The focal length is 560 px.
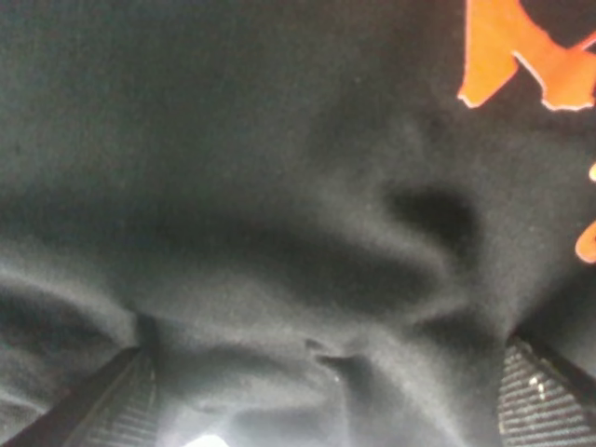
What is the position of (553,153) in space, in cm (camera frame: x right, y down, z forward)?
(4.4, -1.3, 10.0)

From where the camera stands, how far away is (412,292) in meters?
0.113

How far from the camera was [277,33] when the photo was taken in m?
0.093

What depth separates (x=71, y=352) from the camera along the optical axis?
0.124m

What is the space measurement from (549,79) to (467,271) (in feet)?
0.127

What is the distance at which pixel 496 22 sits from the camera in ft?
0.294

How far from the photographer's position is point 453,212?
0.107m

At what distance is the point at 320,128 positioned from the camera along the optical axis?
0.329 ft

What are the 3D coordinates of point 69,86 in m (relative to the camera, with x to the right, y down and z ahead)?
(-0.041, -0.025, 0.101)

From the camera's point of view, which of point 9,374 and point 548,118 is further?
point 9,374

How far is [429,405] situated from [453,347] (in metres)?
0.018

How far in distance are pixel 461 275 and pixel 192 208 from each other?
55 mm

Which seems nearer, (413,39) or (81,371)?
(413,39)

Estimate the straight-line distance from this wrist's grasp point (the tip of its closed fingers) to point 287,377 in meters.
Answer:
0.008

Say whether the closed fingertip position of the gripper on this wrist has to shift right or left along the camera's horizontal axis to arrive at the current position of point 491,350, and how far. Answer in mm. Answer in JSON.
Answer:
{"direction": "right", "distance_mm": 36}

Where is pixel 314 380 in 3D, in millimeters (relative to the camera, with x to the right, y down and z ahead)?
(2, 34, 127)

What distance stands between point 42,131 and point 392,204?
0.067 metres

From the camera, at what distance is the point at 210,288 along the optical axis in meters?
0.113

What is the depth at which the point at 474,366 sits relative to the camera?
120 millimetres

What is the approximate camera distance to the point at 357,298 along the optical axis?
0.113 m

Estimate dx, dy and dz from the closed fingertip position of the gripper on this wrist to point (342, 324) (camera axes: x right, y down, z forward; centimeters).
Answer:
(0.4, -1.0, -0.9)

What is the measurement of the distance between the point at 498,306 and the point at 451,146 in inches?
1.43
